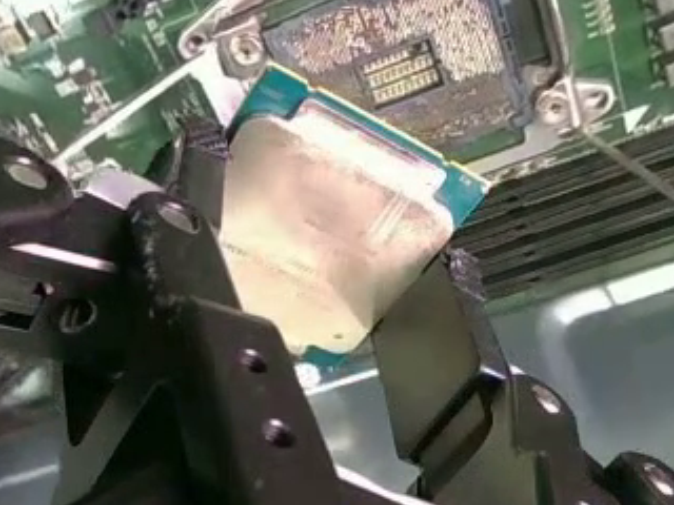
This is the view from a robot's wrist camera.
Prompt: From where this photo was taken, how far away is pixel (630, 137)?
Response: 242 millimeters.

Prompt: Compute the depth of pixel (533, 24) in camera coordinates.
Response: 220 millimeters.

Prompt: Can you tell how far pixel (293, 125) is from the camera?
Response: 137 millimeters.

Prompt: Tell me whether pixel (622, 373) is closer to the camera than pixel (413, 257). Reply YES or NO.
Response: NO.

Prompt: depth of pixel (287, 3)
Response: 211 millimeters.

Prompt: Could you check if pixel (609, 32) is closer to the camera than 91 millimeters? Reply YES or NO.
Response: NO.

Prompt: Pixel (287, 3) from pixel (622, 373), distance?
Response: 139 millimeters.

